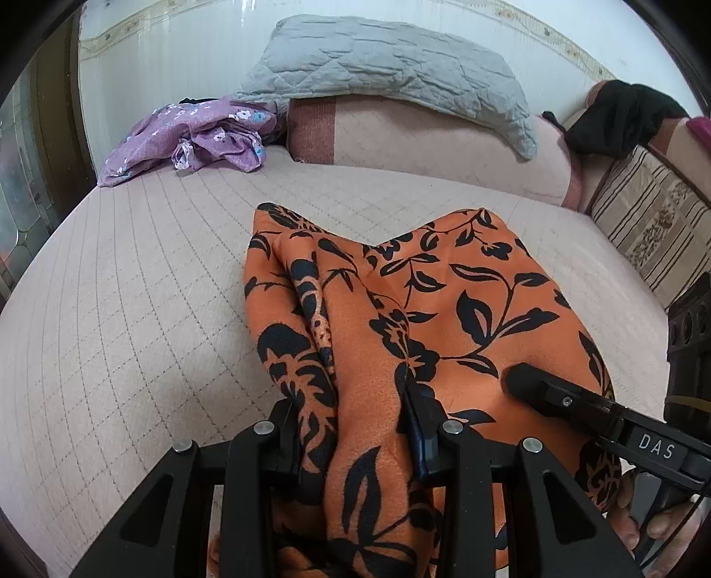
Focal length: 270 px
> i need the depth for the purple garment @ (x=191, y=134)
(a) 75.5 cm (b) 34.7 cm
(b)
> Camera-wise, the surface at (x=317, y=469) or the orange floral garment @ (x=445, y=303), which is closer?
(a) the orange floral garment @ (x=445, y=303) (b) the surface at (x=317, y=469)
(b)
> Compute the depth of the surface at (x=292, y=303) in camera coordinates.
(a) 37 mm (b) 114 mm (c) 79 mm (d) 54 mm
(b)
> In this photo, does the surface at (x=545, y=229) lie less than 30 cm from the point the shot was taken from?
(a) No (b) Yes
(a)
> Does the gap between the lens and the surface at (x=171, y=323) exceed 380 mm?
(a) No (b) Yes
(a)
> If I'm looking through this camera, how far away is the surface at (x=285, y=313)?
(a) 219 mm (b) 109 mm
(b)
